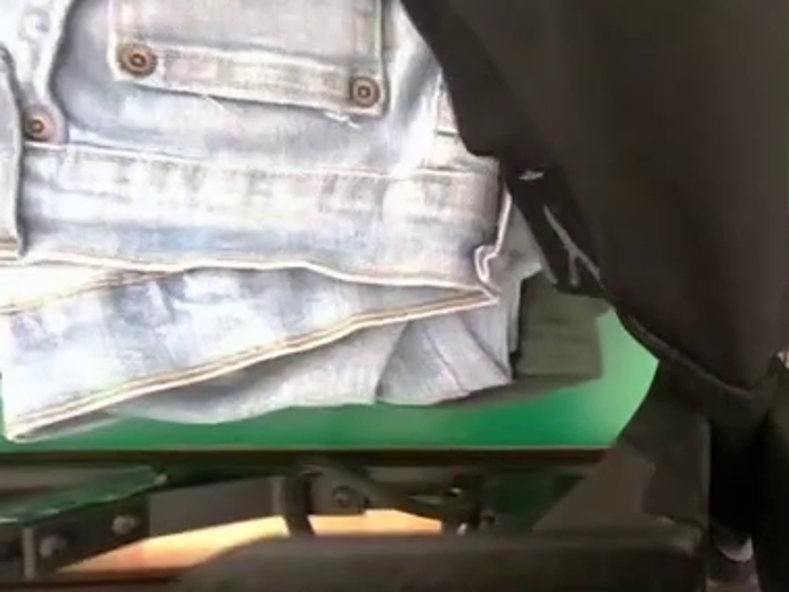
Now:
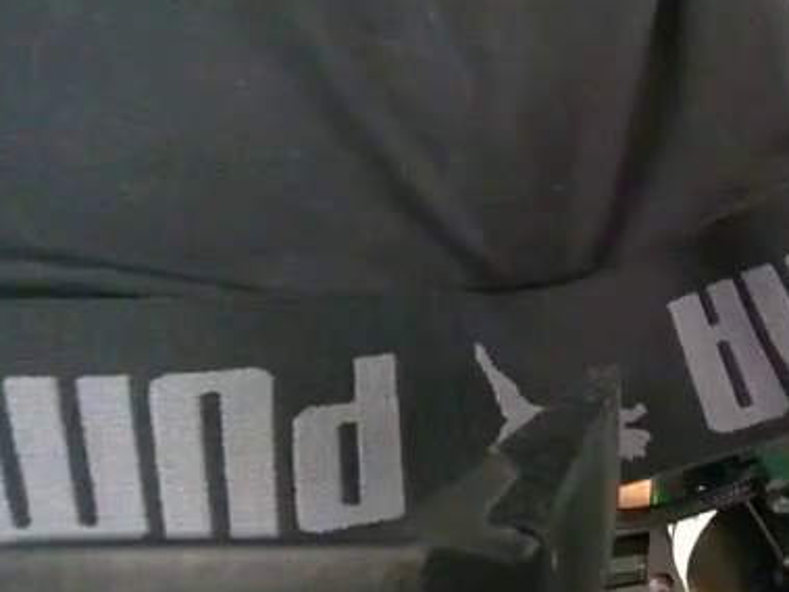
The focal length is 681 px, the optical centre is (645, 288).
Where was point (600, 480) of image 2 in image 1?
on the gripper
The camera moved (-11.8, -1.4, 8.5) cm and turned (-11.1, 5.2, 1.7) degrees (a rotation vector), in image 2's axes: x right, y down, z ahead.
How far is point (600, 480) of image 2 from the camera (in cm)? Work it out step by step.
Match in image 1: it moves with the camera, so can't triangulate
Estimated depth ≈ 8.1 cm
